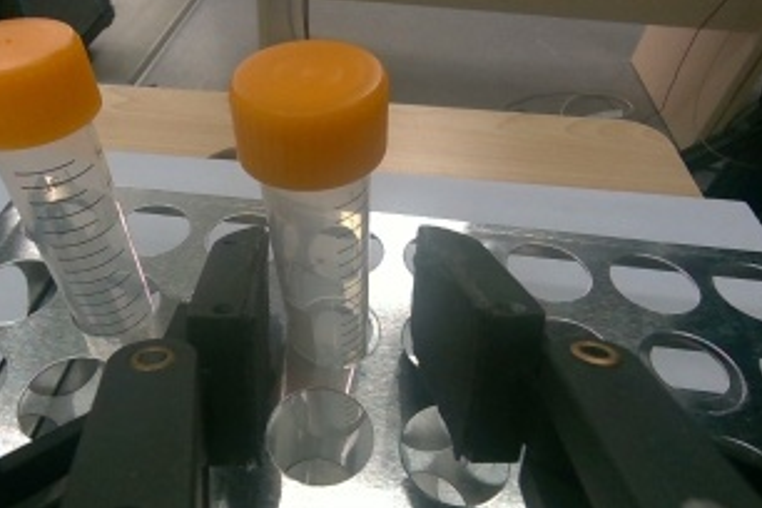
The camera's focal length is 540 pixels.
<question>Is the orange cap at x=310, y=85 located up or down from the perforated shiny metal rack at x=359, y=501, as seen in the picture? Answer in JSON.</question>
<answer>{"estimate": "up"}</answer>
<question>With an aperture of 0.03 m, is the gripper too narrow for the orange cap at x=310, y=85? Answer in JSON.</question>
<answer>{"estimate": false}</answer>
